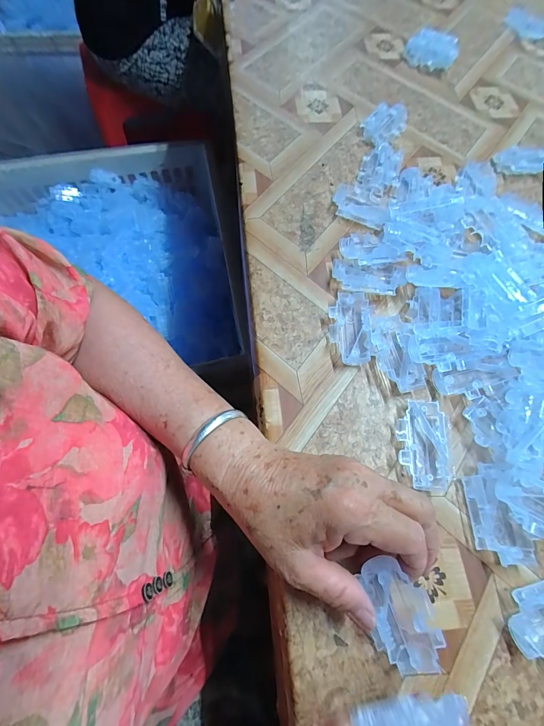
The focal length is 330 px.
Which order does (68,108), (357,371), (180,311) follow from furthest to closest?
(68,108) → (180,311) → (357,371)

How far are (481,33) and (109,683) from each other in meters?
0.828

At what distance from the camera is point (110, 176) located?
794 mm

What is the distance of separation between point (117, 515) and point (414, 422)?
234 mm

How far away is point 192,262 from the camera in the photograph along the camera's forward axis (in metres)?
0.670

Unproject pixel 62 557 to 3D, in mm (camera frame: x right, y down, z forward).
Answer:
(-113, 105, 178)

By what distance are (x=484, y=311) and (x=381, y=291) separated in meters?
0.087

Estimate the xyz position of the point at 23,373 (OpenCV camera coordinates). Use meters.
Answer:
(-0.132, 0.005, 0.176)

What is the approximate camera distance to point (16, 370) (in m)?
0.172

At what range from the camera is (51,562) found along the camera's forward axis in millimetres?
173

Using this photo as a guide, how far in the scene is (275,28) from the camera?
459 millimetres

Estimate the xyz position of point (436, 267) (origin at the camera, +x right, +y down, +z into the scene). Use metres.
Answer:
(0.157, -0.091, 0.315)

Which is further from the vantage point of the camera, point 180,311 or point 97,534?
point 180,311

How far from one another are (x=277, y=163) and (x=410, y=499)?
370 millimetres

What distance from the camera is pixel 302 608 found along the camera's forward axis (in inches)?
8.99

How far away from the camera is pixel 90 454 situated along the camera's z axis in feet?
0.665

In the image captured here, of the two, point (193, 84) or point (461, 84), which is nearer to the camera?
point (461, 84)

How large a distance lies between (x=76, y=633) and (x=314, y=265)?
12.75 inches

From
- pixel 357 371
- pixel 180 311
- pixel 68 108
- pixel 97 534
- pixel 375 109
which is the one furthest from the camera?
pixel 68 108

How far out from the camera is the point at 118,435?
0.742 feet

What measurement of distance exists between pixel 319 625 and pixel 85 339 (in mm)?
267

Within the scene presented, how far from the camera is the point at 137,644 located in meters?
0.215

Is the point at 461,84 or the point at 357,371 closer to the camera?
the point at 357,371
